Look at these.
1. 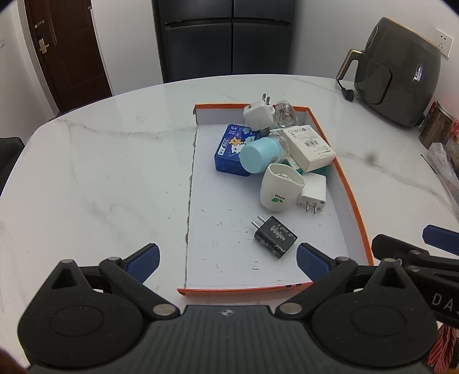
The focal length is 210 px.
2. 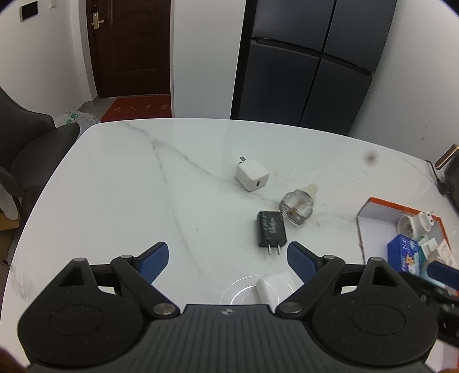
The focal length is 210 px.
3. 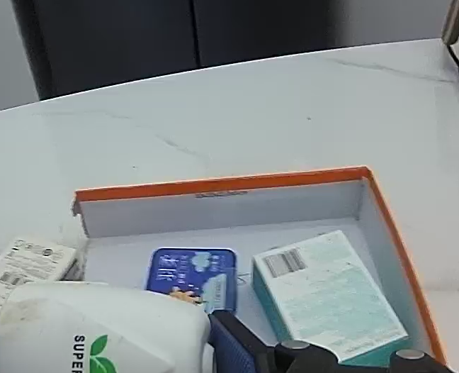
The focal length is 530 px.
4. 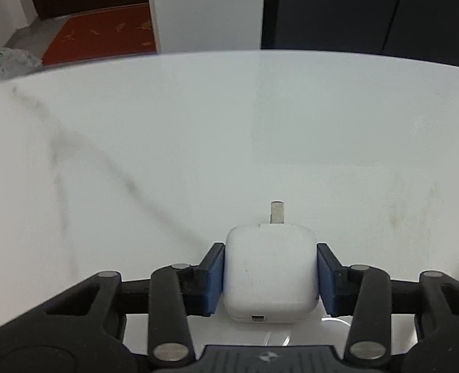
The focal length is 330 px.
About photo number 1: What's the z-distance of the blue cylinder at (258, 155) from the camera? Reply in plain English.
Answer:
27.1 cm.
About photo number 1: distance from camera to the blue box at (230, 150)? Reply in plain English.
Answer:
Close to 32.7 cm.
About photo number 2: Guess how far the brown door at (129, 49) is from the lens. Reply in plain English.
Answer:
I'd estimate 149.1 cm.
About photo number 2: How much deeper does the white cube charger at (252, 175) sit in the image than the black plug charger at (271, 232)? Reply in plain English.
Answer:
5.1 cm farther.
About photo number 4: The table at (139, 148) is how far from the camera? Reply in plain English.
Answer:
Close to 23.6 cm.
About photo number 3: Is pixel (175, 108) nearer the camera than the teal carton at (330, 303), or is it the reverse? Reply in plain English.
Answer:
Closer: the teal carton at (330, 303)
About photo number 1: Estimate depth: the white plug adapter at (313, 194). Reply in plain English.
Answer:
Roughly 28.8 cm.
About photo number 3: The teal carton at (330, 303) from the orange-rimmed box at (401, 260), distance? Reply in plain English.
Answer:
Around 5.8 cm.
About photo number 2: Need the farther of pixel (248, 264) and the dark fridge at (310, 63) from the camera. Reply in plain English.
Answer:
The dark fridge at (310, 63).
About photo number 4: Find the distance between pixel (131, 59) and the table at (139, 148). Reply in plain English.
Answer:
11.8 cm or so.
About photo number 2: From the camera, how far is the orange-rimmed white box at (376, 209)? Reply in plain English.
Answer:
The camera is 30.0 cm from the orange-rimmed white box at (376, 209).
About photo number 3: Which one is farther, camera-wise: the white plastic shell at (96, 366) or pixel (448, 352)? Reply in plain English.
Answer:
I'd go with pixel (448, 352).
